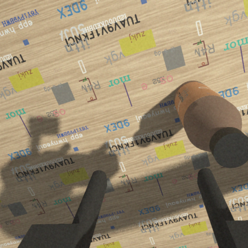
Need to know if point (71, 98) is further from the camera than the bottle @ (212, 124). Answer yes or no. yes
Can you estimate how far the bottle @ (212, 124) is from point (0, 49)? 32.0 cm
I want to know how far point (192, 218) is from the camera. 40.1 cm
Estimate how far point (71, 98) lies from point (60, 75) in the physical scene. 3.9 cm
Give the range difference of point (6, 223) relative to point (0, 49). 11.5 cm
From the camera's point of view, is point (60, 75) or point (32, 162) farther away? point (32, 162)
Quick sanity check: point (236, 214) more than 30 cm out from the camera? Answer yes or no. yes
